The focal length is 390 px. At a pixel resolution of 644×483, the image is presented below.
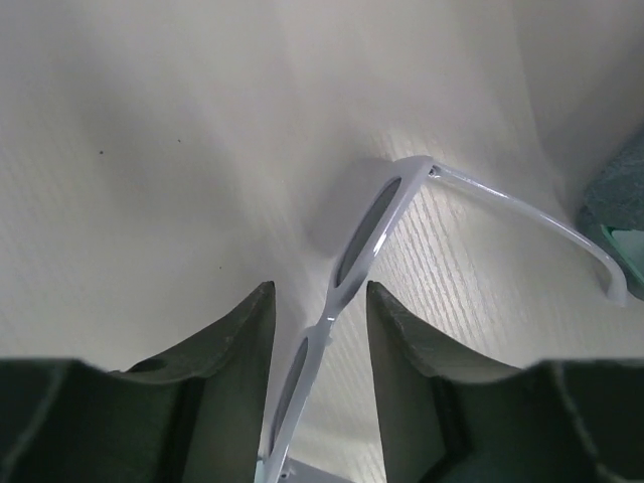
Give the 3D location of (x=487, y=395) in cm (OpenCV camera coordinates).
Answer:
(1.9, 1.8, 4.5)

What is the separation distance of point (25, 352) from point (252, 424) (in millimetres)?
129

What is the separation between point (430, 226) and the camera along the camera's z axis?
0.19 m

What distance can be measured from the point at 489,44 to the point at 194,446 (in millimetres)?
192

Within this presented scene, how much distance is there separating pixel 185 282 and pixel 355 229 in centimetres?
8.0

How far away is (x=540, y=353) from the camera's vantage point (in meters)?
0.21

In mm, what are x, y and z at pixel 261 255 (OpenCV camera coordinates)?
(-28, 5, 177)

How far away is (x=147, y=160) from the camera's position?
16.4cm

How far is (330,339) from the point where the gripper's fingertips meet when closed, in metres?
0.05

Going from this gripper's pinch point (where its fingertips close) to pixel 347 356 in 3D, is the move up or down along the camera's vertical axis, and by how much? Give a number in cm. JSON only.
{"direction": "down", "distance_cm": 3.7}

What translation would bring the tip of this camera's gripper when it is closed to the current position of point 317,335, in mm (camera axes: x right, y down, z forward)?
(-1, 26, 36)

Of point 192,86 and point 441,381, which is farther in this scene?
point 192,86

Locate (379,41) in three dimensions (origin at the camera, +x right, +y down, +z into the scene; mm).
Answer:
(24, -87, 169)

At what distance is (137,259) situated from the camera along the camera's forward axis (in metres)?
0.17

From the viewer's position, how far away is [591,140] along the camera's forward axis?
0.624 ft

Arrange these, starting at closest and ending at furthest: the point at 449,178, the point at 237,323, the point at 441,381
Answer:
the point at 441,381
the point at 237,323
the point at 449,178

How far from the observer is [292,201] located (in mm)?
175

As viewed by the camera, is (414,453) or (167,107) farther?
(167,107)

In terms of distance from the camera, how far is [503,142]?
7.25 inches

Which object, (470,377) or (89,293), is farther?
(89,293)

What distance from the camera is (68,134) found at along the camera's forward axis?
158mm

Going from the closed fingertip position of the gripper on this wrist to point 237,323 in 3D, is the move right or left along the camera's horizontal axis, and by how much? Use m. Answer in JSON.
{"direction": "left", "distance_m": 0.021}

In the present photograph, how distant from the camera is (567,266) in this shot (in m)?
0.20

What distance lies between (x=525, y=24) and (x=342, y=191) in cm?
11.3

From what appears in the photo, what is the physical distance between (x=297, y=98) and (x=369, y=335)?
0.339 ft

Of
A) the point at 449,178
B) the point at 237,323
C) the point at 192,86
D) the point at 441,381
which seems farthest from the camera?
the point at 449,178

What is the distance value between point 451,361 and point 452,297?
123mm
